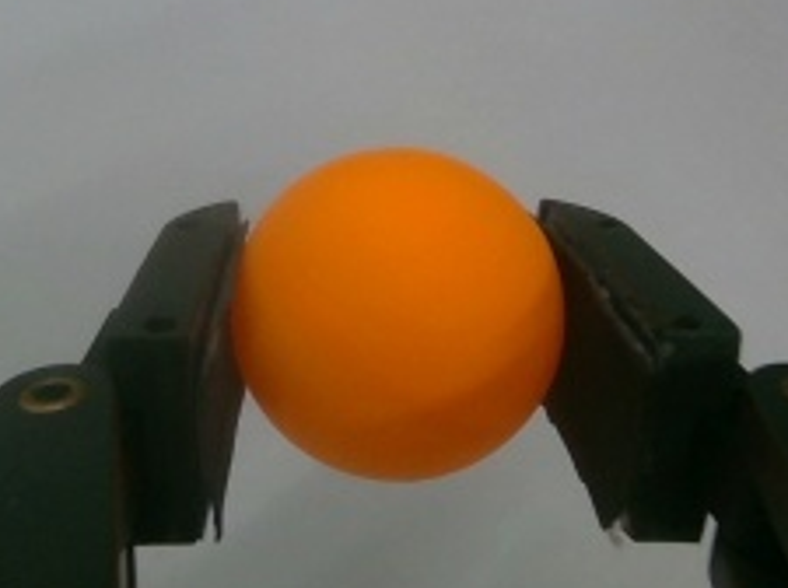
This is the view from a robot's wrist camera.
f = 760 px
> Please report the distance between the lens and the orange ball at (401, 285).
6.8 cm
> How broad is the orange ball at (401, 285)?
3.5 cm
